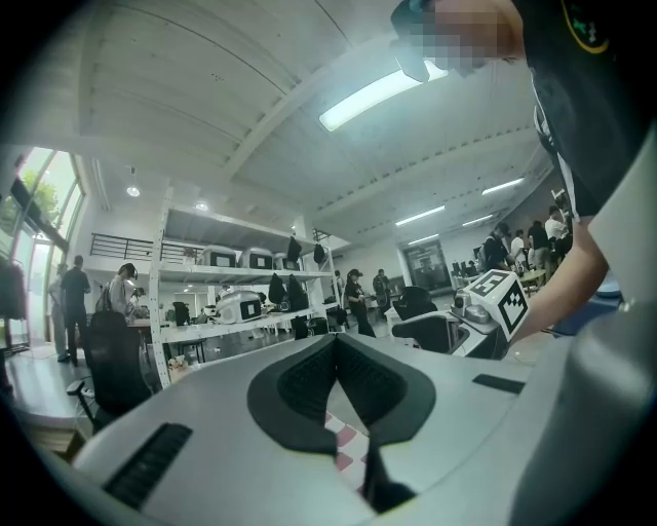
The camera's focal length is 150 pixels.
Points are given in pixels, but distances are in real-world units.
### How long would a straight line from the spot at pixel (424, 268) to the spot at pixel (397, 196) be? Roughly is fine.
roughly 392cm

### Which is the far one, the spot at pixel (355, 191) or the spot at pixel (424, 268)?
The spot at pixel (424, 268), by depth.

### how far away is the spot at pixel (406, 192) from the camera in this shot
Roughly is fine.
I'd estimate 292cm.

### Estimate the distance that separates the spot at pixel (252, 335) and the spot at pixel (406, 192). Roughly is fine.
Approximately 542cm.

### Looking at this photo, what's the depth of the spot at pixel (293, 252)? Roughly is fine.
The depth is 162cm.

### How far away from the viewer does the spot at pixel (252, 335) sit? Roughly is fine.
The depth is 401cm.

### I want to know how far the spot at pixel (457, 254) is from the camera. Roughly is fine.
The camera is 513cm from the spot at pixel (457, 254).

### Tell me if the spot at pixel (397, 196) is beyond 200cm from the camera. (Y/N)
Y

